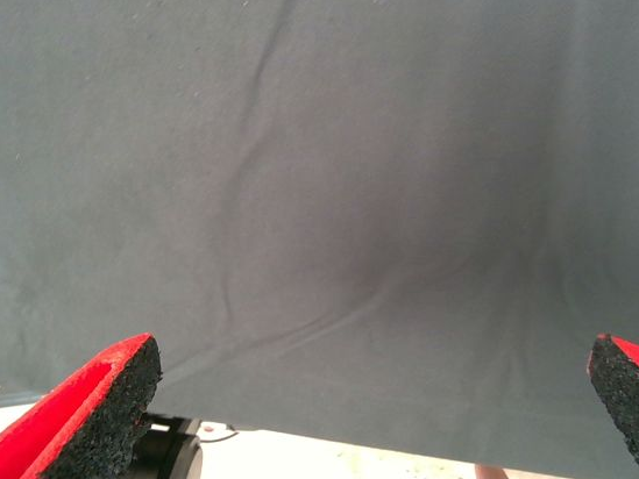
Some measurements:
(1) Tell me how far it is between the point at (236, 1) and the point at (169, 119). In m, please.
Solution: Around 0.058m.
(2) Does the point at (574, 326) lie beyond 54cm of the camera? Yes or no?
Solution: No.
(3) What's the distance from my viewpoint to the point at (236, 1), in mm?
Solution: Around 180mm.
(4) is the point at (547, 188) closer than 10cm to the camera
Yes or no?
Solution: No.
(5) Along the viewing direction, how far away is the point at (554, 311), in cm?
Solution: Around 22.6cm.
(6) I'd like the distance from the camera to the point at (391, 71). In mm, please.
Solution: Around 186mm.
